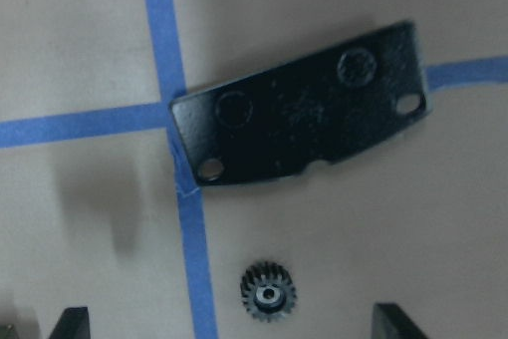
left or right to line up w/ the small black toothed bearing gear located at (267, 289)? From what I can see, right.
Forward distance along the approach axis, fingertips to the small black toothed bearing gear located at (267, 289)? Something like 2.6 cm.
